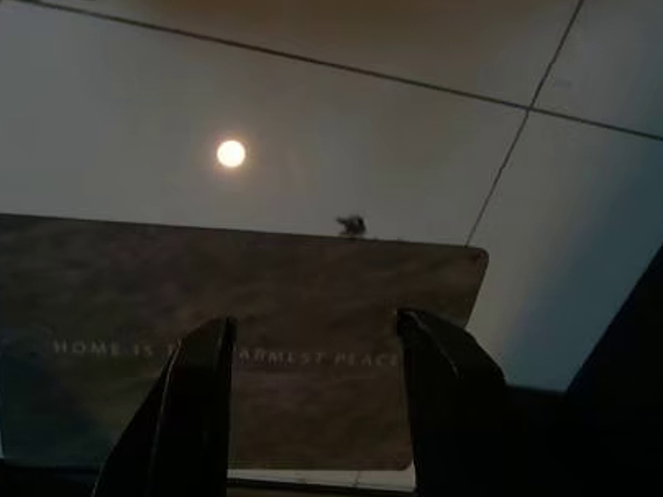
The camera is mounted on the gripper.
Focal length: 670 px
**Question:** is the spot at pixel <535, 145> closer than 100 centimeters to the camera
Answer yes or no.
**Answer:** yes

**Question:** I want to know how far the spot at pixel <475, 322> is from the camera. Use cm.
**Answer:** The depth is 84.4 centimeters.

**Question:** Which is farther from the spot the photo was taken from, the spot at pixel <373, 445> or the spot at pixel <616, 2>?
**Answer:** The farther one is the spot at pixel <373, 445>.

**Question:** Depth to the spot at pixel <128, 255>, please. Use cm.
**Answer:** Estimated at 70.7 centimeters.

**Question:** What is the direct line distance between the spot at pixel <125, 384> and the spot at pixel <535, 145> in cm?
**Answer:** Looks like 55.3 centimeters.

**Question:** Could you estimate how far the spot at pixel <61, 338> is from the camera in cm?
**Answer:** About 75.4 centimeters.

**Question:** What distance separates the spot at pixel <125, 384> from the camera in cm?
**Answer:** 80.3 centimeters from the camera.

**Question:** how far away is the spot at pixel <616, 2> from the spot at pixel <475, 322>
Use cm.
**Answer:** 39.1 centimeters

